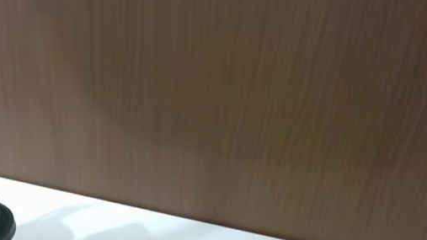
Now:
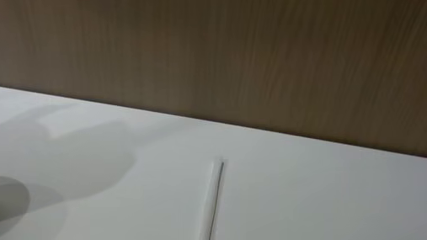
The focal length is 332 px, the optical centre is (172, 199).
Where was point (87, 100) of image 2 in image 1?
[106, 200]
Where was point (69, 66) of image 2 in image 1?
[93, 171]
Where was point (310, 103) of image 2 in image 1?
[312, 215]
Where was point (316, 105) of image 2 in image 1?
[317, 217]
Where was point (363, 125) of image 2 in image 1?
[362, 237]
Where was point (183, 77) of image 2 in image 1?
[196, 186]
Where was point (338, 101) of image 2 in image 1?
[337, 215]
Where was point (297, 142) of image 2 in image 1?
out of view
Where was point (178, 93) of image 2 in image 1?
[192, 199]
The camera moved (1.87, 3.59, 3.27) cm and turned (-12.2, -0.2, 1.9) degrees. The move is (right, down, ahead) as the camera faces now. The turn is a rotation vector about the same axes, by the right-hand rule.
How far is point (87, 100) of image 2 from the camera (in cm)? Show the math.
Match in image 1: (106, 200)
Lens distortion: small
Corrected for the turn = (106, 200) rotated by (12.2, 0.2, -1.9) degrees = (105, 131)
Parallax in y = 131 - 100 = 31 px
Pixels from centre = 131 - 199 = -68 px
Depth = (focal length * move down - pixels from centre * move ahead) / parallax = (332 * 3.59 - (-68) * 3.27) / 31 = (1191.88 - (-222.36)) / 31 = 1414.24 / 31 = 45.6 cm
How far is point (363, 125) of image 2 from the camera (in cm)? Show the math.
Match in image 1: (362, 237)
Lens distortion: small
Corrected for the turn = (362, 237) rotated by (12.2, 0.2, -1.9) degrees = (364, 160)
Parallax in y = 160 - 125 = 35 px
Pixels from centre = 160 - 199 = -39 px
Depth = (focal length * move down - pixels from centre * move ahead) / parallax = (332 * 3.59 - (-39) * 3.27) / 35 = (1191.88 - (-127.53)) / 35 = 1319.41 / 35 = 37.7 cm
